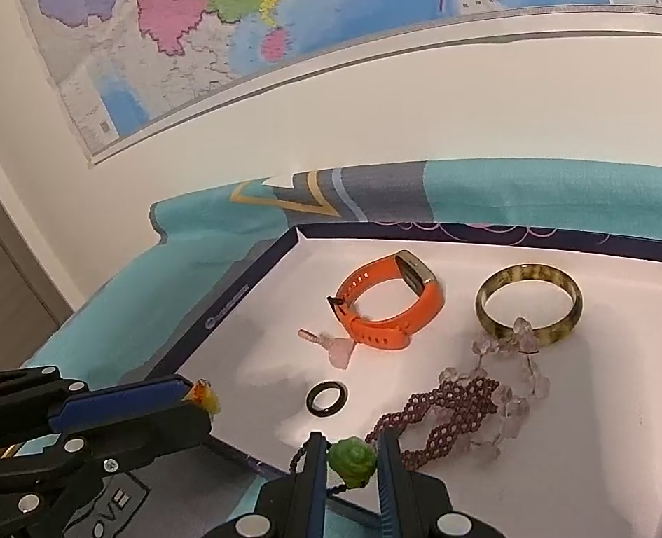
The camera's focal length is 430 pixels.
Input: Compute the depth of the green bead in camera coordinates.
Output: 4.6 inches
